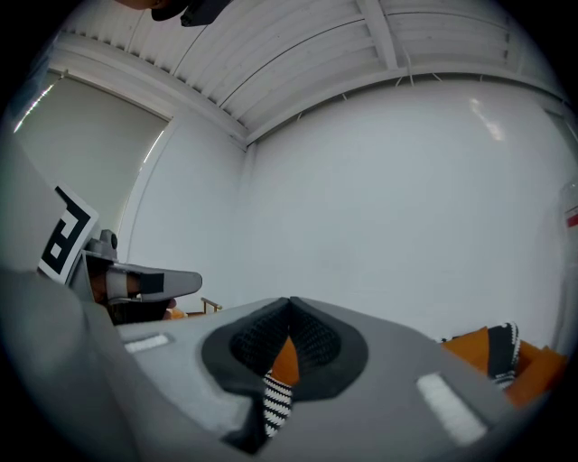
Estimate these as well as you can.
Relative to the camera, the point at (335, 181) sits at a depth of 98 cm.
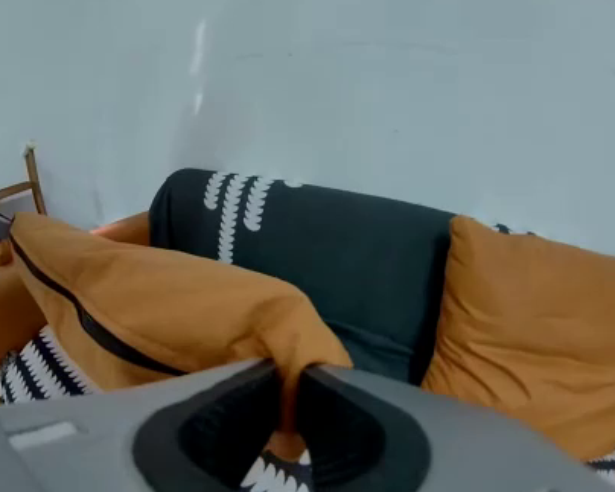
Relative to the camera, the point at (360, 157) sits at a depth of 44 cm.
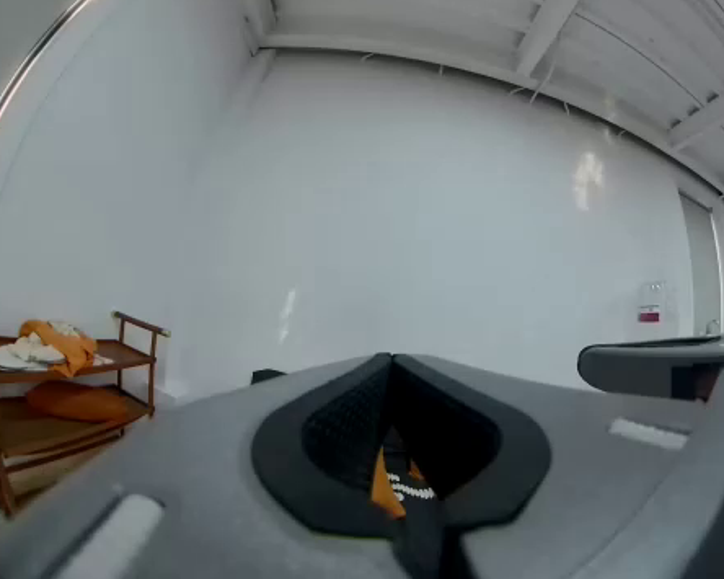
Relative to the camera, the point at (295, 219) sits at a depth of 132 cm.
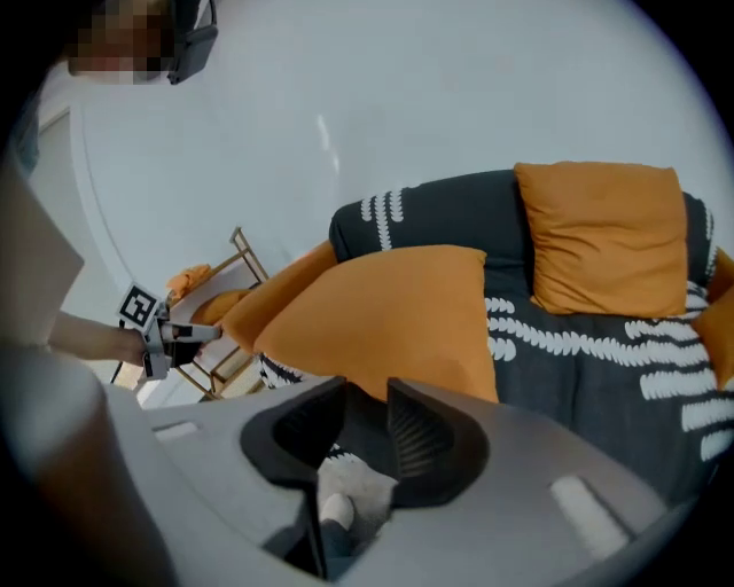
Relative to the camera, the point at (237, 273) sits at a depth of 99 cm.
